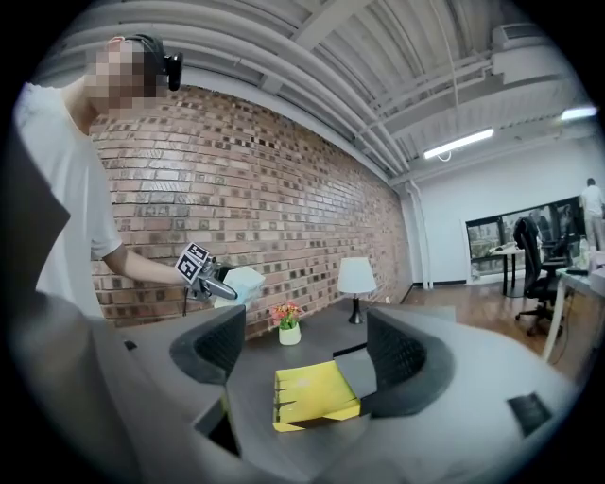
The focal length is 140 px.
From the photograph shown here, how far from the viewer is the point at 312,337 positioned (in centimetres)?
62.7

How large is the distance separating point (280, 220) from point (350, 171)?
4.125 ft

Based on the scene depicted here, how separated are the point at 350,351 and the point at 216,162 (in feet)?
3.48

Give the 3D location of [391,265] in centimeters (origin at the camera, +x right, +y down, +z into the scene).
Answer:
(141.0, 42.3, 205.2)

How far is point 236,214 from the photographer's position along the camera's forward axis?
702mm

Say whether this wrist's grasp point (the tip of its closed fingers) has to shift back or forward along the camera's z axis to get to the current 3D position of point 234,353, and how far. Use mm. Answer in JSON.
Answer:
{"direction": "back", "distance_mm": 41}

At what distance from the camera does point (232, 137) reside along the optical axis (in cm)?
72.7

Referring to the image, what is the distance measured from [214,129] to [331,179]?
1.05m

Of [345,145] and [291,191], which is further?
[345,145]

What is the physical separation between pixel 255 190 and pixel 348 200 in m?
1.00

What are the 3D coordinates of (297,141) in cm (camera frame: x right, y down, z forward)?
(-5.7, -84.7, 109.4)

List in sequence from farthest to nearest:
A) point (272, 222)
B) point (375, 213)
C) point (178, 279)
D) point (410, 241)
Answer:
point (410, 241)
point (375, 213)
point (272, 222)
point (178, 279)

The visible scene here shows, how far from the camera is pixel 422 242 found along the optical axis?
273.5 cm

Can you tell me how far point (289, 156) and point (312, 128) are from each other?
2.033ft

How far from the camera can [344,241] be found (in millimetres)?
1272

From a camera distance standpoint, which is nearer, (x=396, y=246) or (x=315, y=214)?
(x=315, y=214)

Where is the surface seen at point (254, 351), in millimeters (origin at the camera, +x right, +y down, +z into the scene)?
(-221, 507, 524)

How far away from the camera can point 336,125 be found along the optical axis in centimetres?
177.8

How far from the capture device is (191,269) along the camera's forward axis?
0.30 meters

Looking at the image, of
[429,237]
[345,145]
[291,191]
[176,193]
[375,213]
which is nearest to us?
[176,193]

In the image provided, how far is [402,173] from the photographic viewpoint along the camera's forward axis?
2.52 m

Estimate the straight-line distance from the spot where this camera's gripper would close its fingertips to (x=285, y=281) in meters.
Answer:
0.75

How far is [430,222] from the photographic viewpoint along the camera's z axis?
2.64 m

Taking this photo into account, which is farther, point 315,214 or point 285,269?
point 315,214

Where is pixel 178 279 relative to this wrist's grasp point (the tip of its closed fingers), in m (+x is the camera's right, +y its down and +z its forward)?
(-0.363, 0.067, 0.224)

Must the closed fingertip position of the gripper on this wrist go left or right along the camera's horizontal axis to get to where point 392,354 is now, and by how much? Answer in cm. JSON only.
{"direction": "right", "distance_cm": 5.2}

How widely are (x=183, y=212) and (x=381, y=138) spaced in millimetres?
2446
